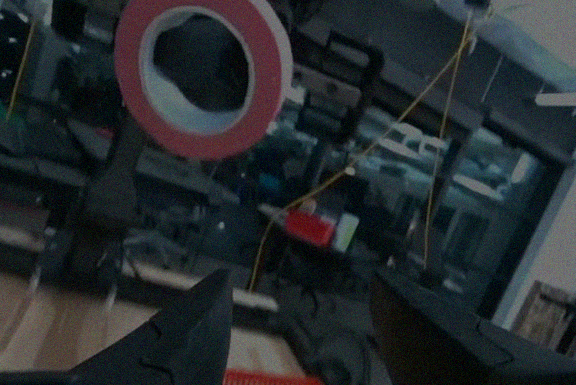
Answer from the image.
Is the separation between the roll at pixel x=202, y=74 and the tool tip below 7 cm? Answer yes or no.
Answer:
No.
